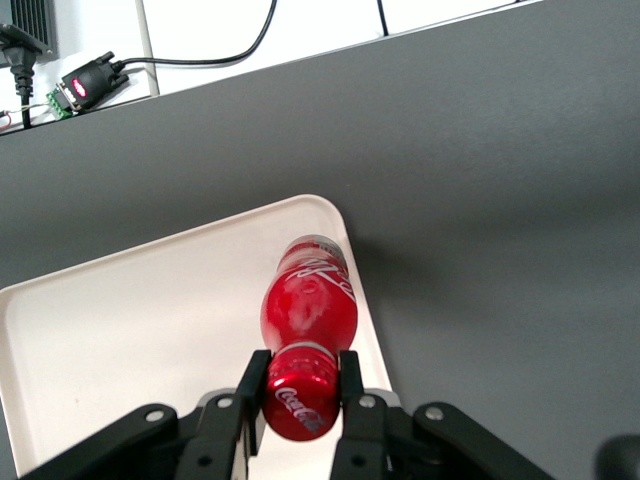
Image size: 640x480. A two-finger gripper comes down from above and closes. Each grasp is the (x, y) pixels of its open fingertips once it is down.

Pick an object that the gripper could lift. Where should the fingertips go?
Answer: [[77, 64], [104, 106]]

